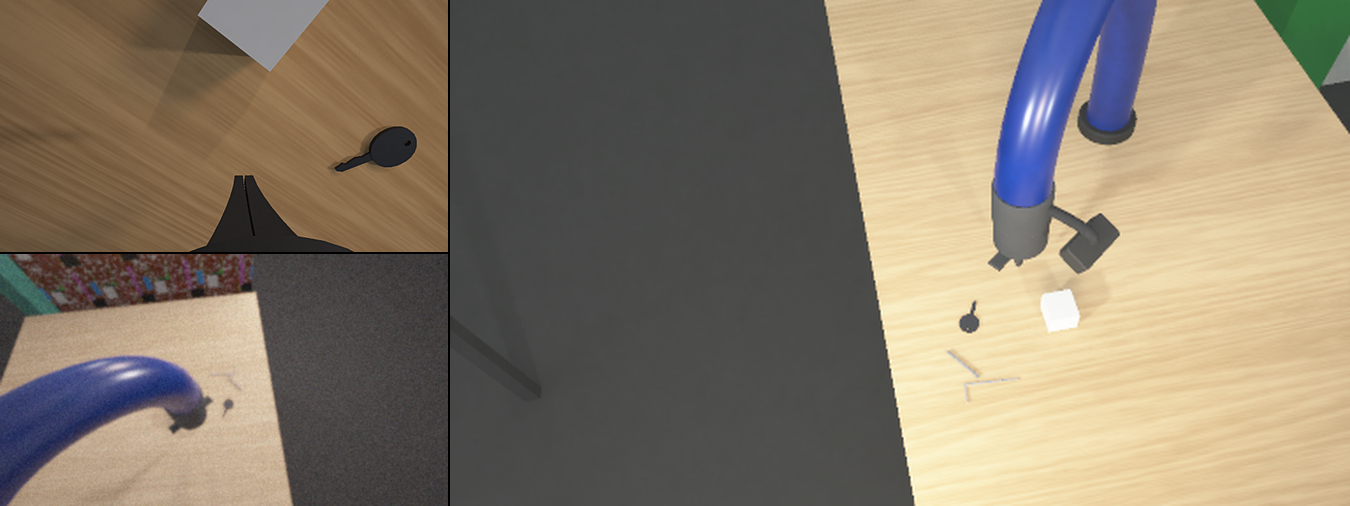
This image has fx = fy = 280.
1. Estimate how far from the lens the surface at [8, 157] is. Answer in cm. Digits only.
17.1
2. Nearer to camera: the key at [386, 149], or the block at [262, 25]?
block
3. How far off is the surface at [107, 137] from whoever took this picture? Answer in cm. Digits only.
16.6
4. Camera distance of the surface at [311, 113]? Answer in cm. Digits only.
16.1
